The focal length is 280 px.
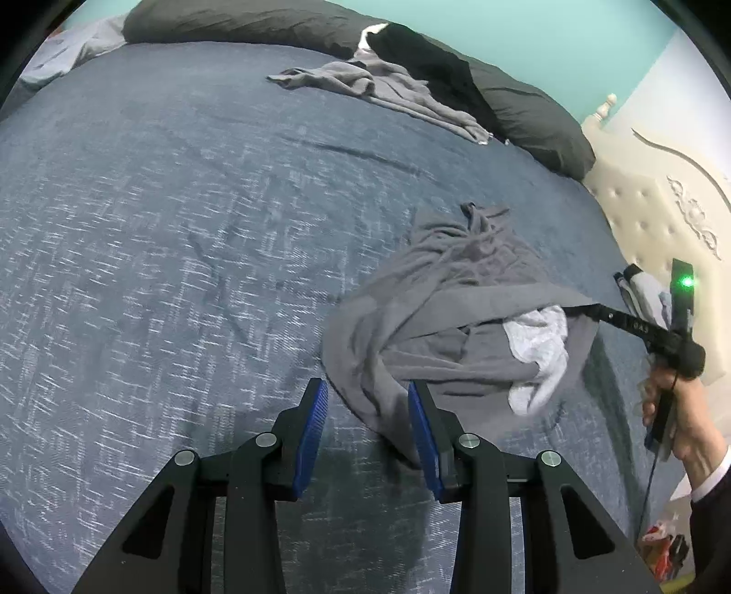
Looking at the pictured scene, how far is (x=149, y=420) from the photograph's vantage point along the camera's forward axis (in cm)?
10.3

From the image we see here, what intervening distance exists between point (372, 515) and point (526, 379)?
15.4 centimetres

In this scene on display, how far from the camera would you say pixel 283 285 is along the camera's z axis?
0.173 meters

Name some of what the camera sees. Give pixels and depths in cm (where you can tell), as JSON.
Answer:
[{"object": "pillows", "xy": [526, 110], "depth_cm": 66.8}, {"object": "bed", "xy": [183, 251], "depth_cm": 14.8}, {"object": "headboard", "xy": [649, 215]}, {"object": "crumpled garment", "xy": [439, 320], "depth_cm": 20.1}]

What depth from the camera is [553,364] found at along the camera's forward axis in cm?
20.2

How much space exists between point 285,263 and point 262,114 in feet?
0.755

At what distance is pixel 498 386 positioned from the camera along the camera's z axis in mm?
193

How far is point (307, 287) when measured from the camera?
0.179 m

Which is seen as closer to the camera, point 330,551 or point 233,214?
point 330,551

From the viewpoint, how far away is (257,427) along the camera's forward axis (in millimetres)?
129

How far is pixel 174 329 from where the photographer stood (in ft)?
0.428

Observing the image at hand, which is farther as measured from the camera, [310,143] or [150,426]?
[310,143]

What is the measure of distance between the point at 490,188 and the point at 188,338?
0.477 meters

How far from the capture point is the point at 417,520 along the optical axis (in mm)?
130

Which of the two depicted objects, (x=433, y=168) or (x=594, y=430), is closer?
(x=594, y=430)

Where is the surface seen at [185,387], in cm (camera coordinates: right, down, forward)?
(-9.5, 4.0, 12.2)

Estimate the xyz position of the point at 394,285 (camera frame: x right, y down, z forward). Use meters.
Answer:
(0.020, -0.018, 0.202)

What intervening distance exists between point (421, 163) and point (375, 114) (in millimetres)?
145
